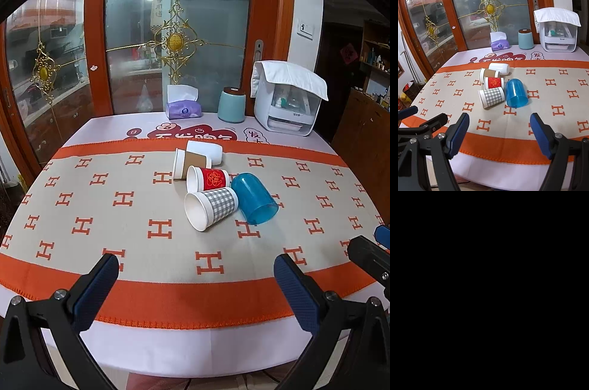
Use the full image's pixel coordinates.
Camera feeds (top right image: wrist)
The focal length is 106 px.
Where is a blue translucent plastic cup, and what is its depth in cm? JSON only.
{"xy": [516, 94], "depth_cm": 34.1}
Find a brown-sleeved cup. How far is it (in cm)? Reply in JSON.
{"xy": [489, 73], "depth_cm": 46.5}
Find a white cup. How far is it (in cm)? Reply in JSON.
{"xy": [499, 68], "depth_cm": 49.4}
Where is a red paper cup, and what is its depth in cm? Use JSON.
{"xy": [493, 82], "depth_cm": 41.4}
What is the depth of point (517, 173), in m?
0.210
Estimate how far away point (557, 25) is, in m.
0.513
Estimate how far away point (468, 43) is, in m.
0.907
